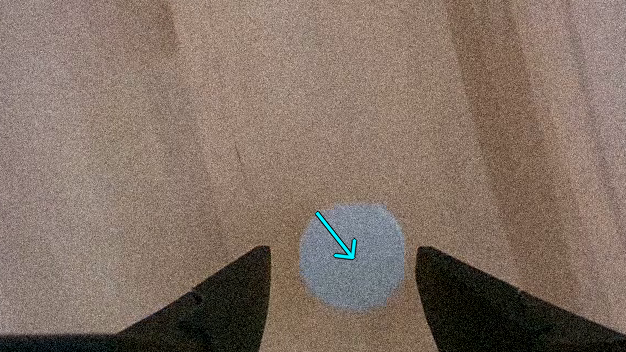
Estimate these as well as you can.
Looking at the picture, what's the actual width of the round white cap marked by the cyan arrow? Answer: 2.7 centimeters
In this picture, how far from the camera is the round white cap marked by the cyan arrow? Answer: 8.8 centimeters
